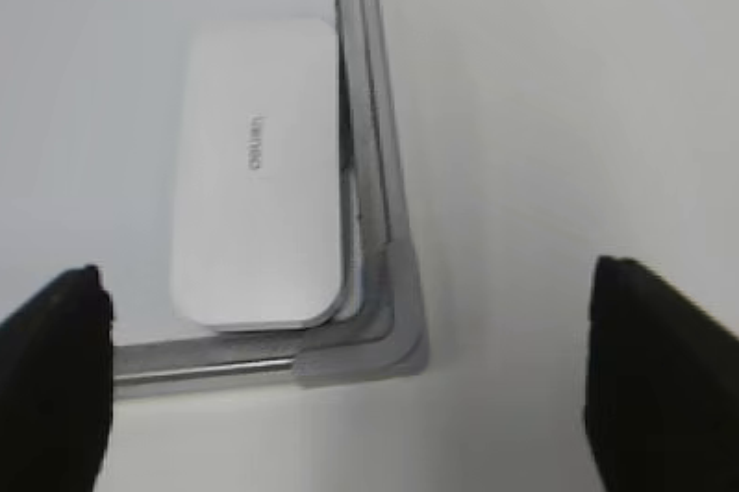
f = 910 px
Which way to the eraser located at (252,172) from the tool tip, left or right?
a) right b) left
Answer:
b
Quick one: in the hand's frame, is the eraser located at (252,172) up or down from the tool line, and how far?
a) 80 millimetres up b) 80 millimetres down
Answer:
b
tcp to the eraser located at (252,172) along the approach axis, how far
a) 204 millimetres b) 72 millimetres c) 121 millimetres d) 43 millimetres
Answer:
a
